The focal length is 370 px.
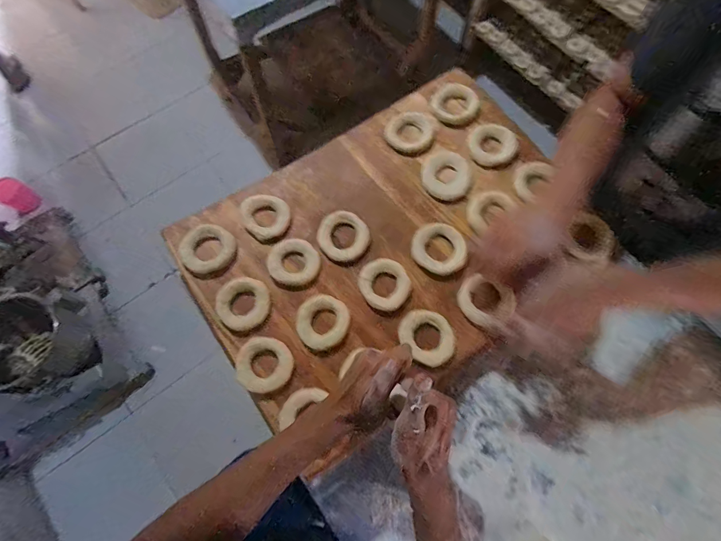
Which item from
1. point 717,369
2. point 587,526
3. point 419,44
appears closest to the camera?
point 587,526

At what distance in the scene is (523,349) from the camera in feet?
1.816

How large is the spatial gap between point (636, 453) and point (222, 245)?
2.214 feet

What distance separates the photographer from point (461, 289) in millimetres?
558

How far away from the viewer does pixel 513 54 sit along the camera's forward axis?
1591 millimetres

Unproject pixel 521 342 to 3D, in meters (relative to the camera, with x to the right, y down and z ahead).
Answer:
(0.241, 0.109, 0.553)

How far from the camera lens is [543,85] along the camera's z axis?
5.444 ft

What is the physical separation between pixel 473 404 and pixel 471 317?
12.8cm

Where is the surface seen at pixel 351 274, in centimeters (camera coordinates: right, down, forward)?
(-1.4, 0.7, 56.6)

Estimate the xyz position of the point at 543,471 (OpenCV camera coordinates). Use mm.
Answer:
(256, 282, 518)

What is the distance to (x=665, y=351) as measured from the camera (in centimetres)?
55.6

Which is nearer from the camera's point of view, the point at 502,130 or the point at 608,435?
the point at 608,435

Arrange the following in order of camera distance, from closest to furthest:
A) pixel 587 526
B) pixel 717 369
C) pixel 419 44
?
pixel 587 526, pixel 717 369, pixel 419 44

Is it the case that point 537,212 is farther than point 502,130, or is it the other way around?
point 502,130

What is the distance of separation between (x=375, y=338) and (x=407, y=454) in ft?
0.632

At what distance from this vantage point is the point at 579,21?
1415 mm

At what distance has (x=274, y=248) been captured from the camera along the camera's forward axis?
572 millimetres

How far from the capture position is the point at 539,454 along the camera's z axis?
1.724 ft

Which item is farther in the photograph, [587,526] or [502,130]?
[502,130]

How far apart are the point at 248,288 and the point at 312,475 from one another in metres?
0.278

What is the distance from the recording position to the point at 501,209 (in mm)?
589

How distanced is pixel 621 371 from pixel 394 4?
156.0cm

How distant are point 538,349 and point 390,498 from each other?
30.3cm
